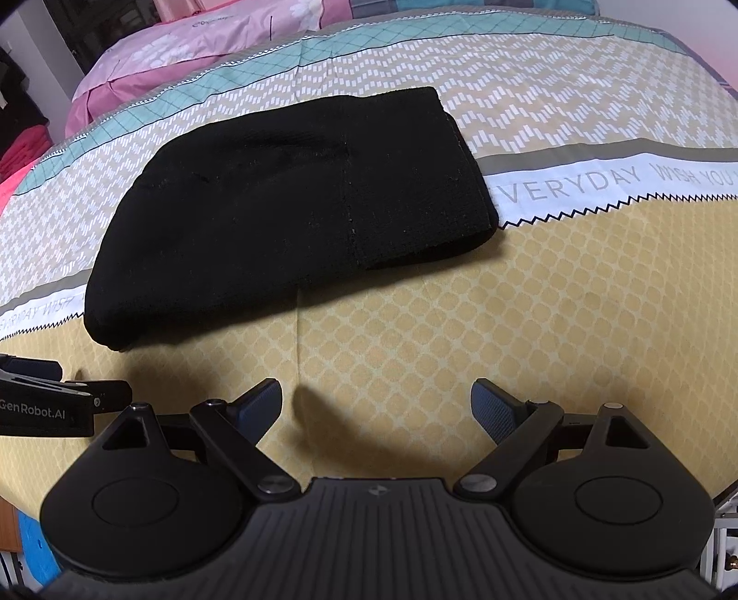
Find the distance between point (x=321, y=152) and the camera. about 19.4 cm
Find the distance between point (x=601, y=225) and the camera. about 18.1 cm
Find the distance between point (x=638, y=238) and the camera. about 17.1 cm
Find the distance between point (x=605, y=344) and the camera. about 14.8 cm
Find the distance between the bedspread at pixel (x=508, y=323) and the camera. about 16.4 cm
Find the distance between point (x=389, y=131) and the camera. about 18.5 cm
